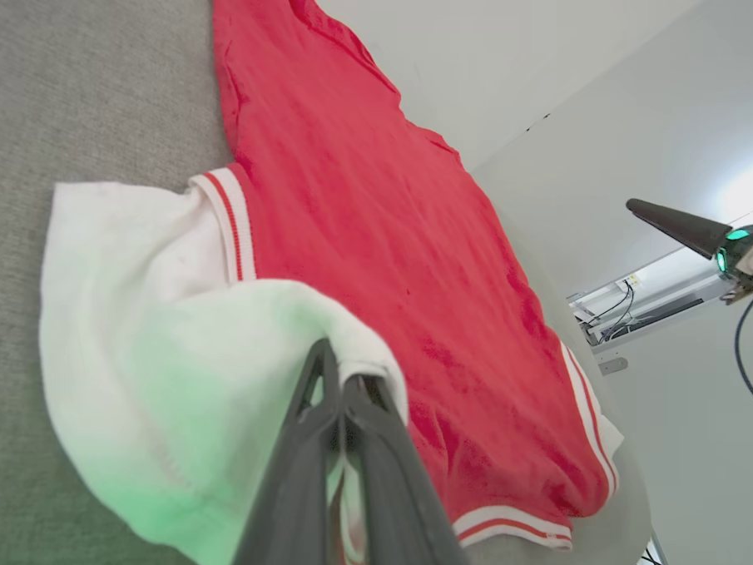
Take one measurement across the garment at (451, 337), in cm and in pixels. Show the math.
Actual size: about 39.9 cm
Endpoints: (214, 30), (587, 514)
Size in the image = sqrt((587 - 214)^2 + (514 - 30)^2) = 611 px
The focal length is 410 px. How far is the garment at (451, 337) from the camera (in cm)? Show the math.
Distance from the camera = focal length * actual size / size in the image = 410 * 39.9 / 611 = 26.8 cm
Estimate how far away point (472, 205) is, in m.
0.421
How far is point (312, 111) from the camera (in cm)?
26.5
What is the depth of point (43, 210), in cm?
12.8
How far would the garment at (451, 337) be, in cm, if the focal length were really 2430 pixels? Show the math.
Distance from the camera = focal length * actual size / size in the image = 2430 * 39.9 / 611 = 158.7 cm
